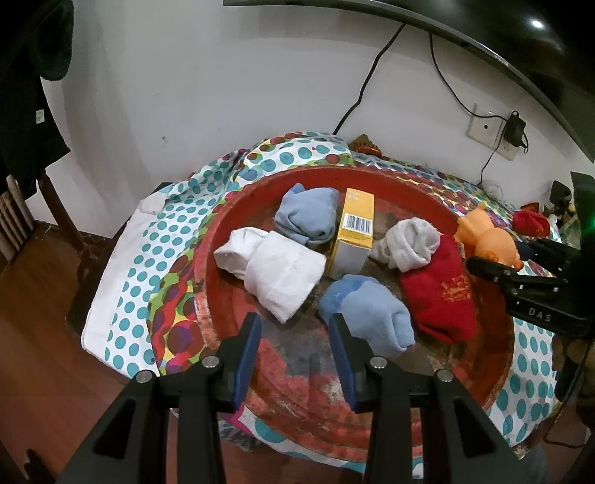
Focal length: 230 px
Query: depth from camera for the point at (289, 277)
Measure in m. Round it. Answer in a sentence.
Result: The estimated depth of the point at (289, 277) from the camera is 0.16m.
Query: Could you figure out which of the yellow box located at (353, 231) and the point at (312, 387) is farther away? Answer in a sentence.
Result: Between the yellow box located at (353, 231) and the point at (312, 387), the more distant from the lens is the yellow box located at (353, 231).
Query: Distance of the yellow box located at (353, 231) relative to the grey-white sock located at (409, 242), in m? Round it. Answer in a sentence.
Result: The actual distance between the grey-white sock located at (409, 242) and the yellow box located at (353, 231) is close to 0.06m.
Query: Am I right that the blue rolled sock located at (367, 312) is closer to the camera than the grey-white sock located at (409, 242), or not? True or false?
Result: true
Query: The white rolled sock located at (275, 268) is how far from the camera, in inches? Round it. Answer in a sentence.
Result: Along the camera's viewing axis, the white rolled sock located at (275, 268) is 6in out.
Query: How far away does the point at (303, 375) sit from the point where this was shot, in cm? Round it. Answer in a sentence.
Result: The estimated depth of the point at (303, 375) from the camera is 15cm.
